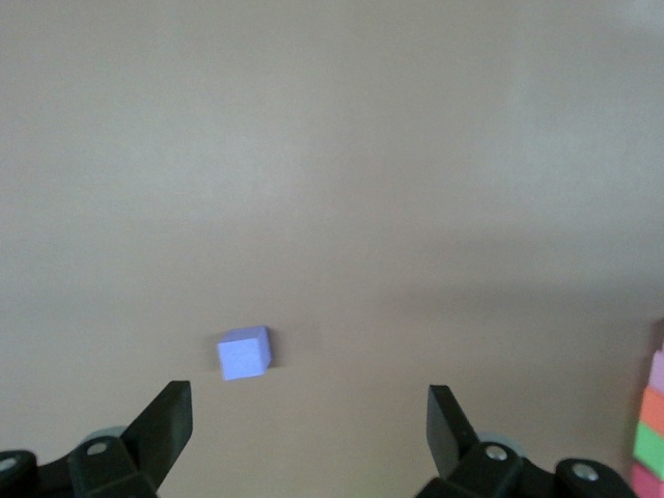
dist pixel 573,470 to pixel 429,162 (centimetres): 55.2
dist pixel 187,340 to pixel 139,134 (centimetres): 33.6
dist pixel 247,17 to pixel 405,441 (centimetres): 71.3
pixel 165,304 depth (centimetres): 65.3
which farther pixel 405,441 vs pixel 573,470: pixel 405,441
pixel 187,340 z distance from camera (centimetres): 66.1
distance camera to pixel 139,134 (centimetres): 61.6
pixel 247,17 z distance from camera (centimetres): 58.6
